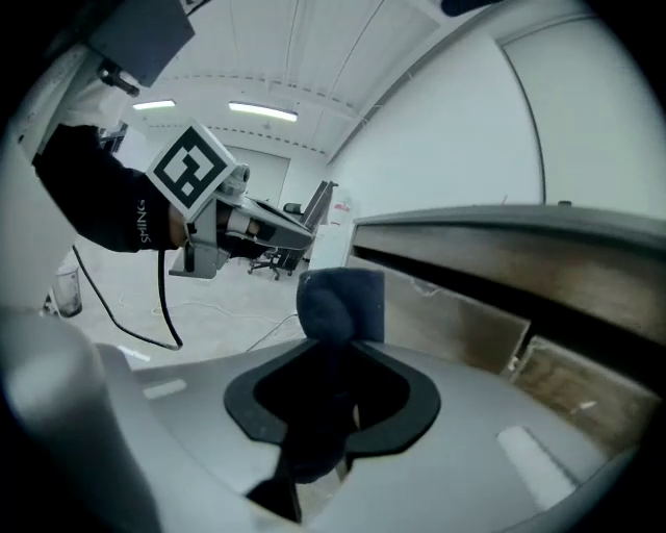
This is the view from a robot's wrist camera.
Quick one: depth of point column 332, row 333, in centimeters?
Approx. 10.1 centimetres.
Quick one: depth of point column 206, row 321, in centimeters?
Approx. 95.4 centimetres.
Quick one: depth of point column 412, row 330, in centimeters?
Approx. 20.1 centimetres.
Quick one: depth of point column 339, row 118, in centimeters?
Approx. 202.6 centimetres.
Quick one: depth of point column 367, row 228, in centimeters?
Approx. 34.9 centimetres.
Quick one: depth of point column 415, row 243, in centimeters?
Approx. 21.7 centimetres.
